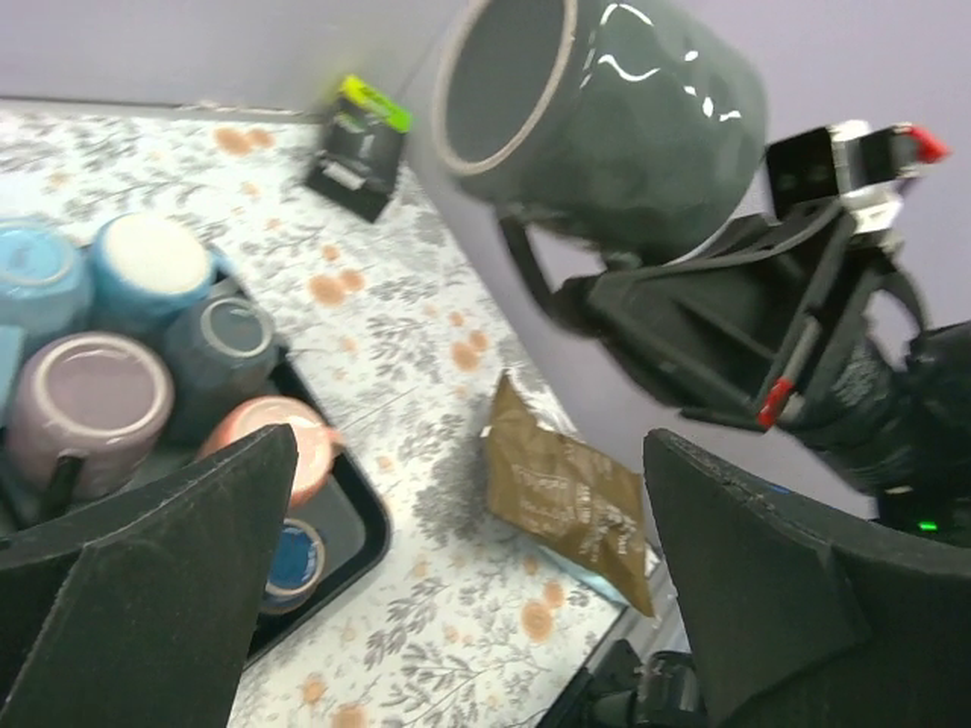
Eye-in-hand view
Q1. To bring the camera into contact with one of the dark grey mug at x=601, y=120 or the purple mug at x=93, y=401, which needs less travel?
A1. The dark grey mug.

Q2. If the photo is trimmed a little at a time from the top, which of the purple mug at x=93, y=401 or the dark grey mug at x=601, y=120 gets cut off first?
A2. The dark grey mug.

Q3. If the purple mug at x=93, y=401 is struck on the side facing toward the dark grey mug at x=601, y=120, which way does it get knocked from the camera's view, right or left?
A3. Left.

Q4. Which side of the purple mug at x=93, y=401 would you tap to send it away from the middle of the picture, left or right?
A4. Right.

